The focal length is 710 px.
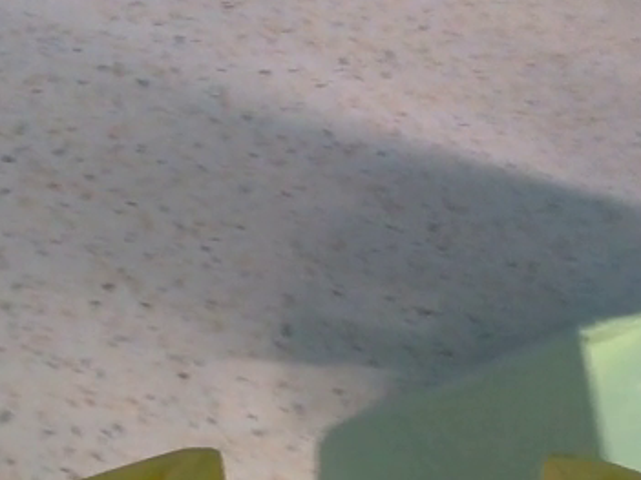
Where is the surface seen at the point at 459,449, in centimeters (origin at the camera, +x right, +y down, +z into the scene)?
(3.2, 4.8, 16.3)

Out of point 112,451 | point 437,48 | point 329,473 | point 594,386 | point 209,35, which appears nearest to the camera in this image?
point 594,386

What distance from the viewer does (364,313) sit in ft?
0.92

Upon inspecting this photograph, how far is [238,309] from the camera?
0.843 ft

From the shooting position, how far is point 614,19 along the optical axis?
0.42m

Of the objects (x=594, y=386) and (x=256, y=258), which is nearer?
(x=594, y=386)

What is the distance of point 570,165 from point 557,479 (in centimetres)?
30.4

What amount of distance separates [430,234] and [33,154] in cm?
15.8

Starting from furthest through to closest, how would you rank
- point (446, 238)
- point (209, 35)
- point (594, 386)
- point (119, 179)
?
point (446, 238), point (209, 35), point (119, 179), point (594, 386)

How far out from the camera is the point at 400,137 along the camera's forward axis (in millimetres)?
315

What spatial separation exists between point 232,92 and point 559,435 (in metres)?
0.19

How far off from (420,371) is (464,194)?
0.285 feet

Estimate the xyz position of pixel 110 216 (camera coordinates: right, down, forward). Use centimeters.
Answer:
(-7.1, -0.8, 24.7)

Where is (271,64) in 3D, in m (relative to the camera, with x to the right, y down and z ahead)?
(-0.020, -0.073, 0.295)

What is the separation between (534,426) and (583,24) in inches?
12.68

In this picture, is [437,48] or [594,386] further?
[437,48]

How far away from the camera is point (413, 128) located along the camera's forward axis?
32.0 centimetres

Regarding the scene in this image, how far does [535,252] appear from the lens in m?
0.33

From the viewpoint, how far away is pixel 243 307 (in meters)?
0.26

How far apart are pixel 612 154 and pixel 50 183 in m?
0.29

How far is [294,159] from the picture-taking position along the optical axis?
0.29m

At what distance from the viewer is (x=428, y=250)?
0.992ft

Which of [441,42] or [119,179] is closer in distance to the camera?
[119,179]
